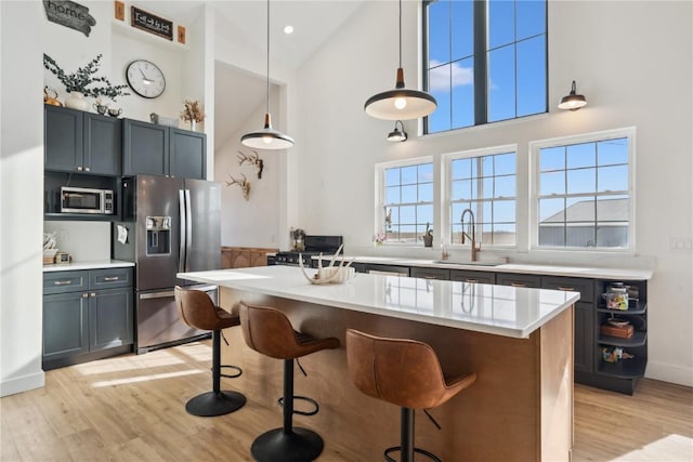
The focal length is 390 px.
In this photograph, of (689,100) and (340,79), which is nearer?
(689,100)

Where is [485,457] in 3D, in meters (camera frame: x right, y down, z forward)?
(0.63, 1.02, 1.76)

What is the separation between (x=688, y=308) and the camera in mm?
3195

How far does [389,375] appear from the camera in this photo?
1548 mm

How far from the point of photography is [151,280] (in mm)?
4125

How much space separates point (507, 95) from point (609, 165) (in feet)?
4.19

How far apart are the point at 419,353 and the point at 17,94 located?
12.0ft

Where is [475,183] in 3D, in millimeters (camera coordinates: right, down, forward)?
(1522, -560, 4594)

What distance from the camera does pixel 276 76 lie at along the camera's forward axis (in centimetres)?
609

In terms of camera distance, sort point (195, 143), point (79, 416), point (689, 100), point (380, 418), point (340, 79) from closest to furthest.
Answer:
1. point (380, 418)
2. point (79, 416)
3. point (689, 100)
4. point (195, 143)
5. point (340, 79)

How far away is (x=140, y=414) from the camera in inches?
106

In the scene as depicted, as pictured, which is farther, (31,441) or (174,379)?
(174,379)

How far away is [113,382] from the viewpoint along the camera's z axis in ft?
10.8

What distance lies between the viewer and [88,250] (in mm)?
4281

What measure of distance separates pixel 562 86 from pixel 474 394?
3.36 meters

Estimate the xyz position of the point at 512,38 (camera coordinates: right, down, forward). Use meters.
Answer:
(1.82, -2.11, 4.28)

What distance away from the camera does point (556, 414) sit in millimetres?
1846

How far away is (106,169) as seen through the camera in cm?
405

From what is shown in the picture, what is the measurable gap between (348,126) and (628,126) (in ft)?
11.0

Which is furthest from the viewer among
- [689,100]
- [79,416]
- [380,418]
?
[689,100]

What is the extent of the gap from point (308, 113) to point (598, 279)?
4634mm

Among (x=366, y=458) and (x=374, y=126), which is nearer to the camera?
(x=366, y=458)

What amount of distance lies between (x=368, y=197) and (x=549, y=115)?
241 cm
